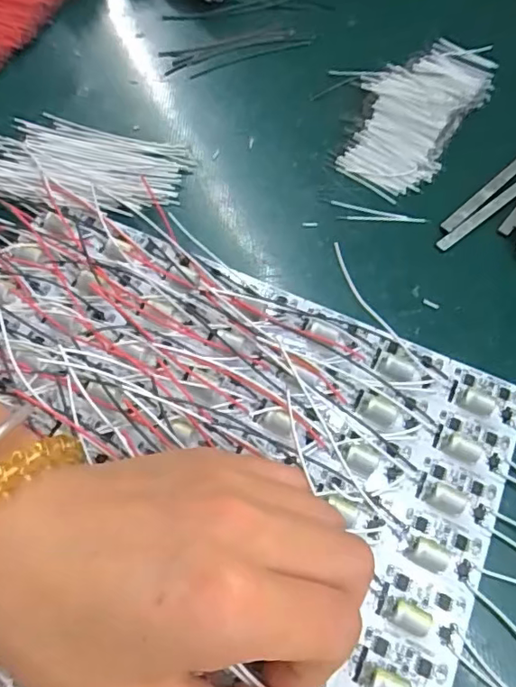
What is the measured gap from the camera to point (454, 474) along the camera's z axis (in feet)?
0.714

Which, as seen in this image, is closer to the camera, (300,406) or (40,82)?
(300,406)

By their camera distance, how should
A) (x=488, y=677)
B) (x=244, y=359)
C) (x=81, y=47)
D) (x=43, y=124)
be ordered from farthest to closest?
(x=81, y=47) > (x=43, y=124) > (x=244, y=359) > (x=488, y=677)

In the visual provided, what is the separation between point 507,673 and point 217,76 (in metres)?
0.337

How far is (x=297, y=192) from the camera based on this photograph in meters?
0.293

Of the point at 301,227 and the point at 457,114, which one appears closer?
the point at 301,227

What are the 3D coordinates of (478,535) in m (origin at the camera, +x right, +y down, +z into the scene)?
(0.084, 0.073, 0.206)

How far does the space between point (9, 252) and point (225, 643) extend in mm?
205

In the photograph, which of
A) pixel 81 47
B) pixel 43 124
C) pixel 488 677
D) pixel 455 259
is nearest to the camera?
pixel 488 677

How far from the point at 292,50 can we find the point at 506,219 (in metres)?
0.180

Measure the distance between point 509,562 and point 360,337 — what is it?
10.6 centimetres

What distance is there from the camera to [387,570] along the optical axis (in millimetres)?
200

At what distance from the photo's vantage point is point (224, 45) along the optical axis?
1.159ft

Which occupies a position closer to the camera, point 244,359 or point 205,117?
point 244,359

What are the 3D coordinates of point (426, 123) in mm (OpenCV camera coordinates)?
(94, -123, 305)

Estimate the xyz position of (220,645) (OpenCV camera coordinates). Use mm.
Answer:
(-9, 70, 126)

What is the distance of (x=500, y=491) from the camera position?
0.706 ft

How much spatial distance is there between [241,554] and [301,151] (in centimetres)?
23.6

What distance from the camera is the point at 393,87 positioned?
1.047ft

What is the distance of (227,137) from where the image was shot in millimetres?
311

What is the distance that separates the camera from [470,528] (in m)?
0.207

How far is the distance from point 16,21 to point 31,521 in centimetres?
33.8

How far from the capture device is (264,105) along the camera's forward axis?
1.077 ft
